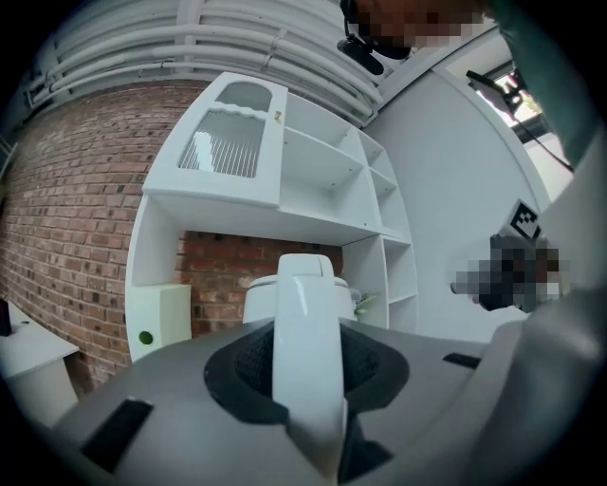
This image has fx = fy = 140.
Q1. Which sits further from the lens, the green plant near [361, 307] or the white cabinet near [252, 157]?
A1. the green plant

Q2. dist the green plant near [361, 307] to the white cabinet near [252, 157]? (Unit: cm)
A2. 65.9cm

